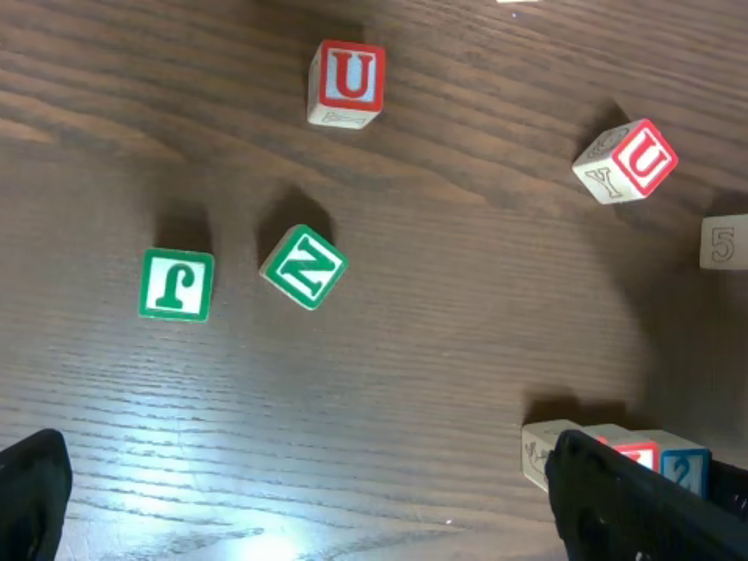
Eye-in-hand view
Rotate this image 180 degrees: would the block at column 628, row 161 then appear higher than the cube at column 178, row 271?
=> No
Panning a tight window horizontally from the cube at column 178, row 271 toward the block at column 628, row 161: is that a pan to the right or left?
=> Right
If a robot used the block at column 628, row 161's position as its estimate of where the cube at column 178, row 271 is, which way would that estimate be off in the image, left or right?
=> Right
